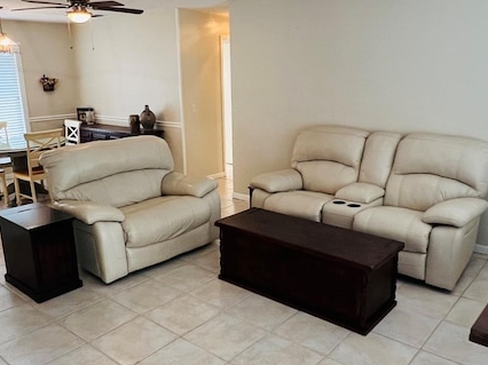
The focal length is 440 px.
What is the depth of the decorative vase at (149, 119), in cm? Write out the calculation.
Endpoints: (147, 104), (147, 131)
Real size ≈ 37.1 cm
Size in pixels = 131 - 104 = 27 px
Distance from the camera = focal length * real size / size in pixels = 440 * 37.1 / 27 = 604.6 cm
